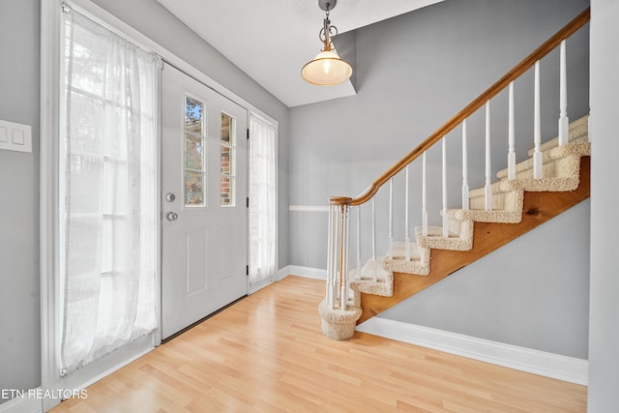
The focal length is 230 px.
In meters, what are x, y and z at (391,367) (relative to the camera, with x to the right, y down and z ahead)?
(0.55, 1.07, 1.53)

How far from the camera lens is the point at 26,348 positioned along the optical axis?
1112mm

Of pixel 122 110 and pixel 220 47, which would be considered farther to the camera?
pixel 220 47

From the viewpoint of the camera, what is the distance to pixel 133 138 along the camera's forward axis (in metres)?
1.52

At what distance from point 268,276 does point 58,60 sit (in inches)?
102

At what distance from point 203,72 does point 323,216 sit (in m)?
2.15

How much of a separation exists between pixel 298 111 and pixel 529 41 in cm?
264

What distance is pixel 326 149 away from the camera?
3.22 meters

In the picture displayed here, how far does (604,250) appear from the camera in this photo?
2.11 ft

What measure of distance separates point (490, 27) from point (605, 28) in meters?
2.50

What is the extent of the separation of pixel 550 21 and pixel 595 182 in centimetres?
274

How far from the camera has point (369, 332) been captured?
6.32 feet

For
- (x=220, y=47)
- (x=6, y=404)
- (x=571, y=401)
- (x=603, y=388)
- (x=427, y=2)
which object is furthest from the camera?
(x=220, y=47)

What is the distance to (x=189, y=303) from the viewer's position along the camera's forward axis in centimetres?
194

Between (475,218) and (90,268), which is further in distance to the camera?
(475,218)

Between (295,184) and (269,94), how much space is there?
1268 millimetres

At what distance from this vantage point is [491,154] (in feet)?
7.81

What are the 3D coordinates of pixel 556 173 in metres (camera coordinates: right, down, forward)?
(1.68, -0.22, 1.55)

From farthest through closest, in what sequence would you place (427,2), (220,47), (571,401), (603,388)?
1. (220,47)
2. (427,2)
3. (571,401)
4. (603,388)

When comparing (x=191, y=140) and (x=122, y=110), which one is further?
(x=191, y=140)

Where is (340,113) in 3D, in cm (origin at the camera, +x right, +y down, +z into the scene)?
(43, -127, 312)

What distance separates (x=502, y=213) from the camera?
5.02 ft

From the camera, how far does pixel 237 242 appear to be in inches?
97.8
